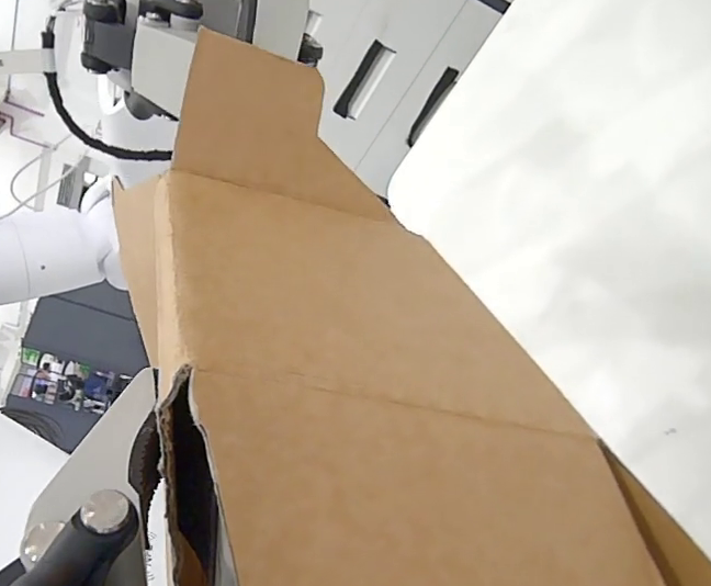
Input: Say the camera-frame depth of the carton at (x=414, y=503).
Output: 0.079 m.
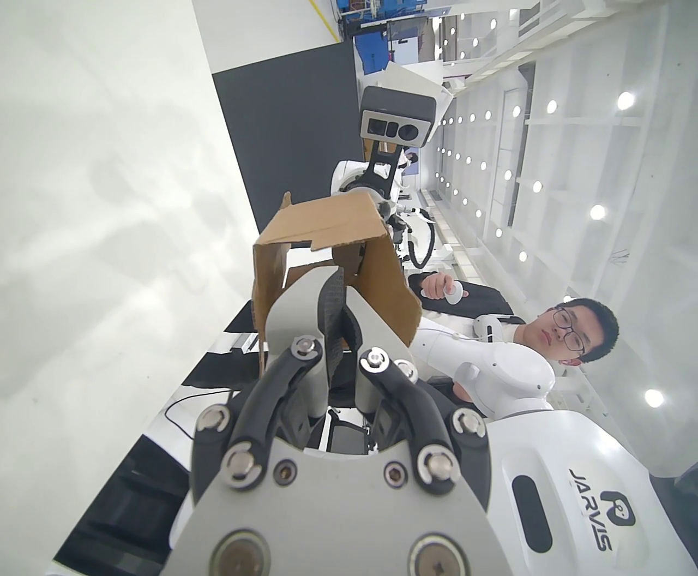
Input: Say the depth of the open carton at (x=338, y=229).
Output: 0.169 m.
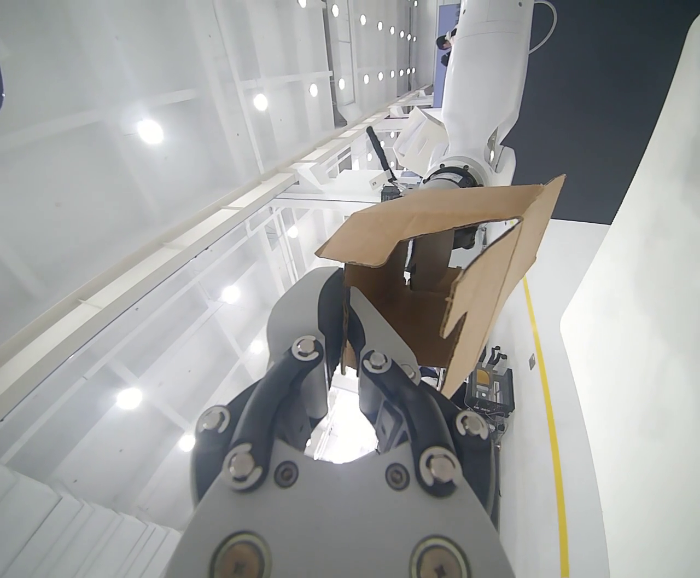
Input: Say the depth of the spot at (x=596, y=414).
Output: 0.422 m.
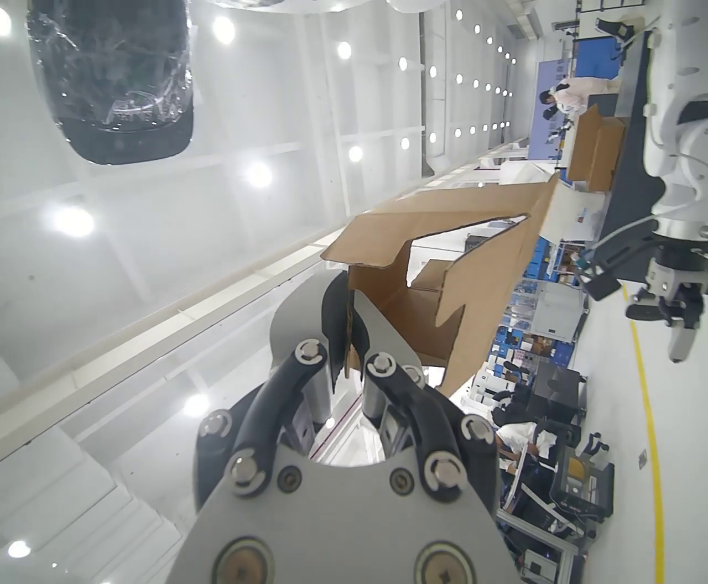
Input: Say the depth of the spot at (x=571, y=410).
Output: 3.342 m.
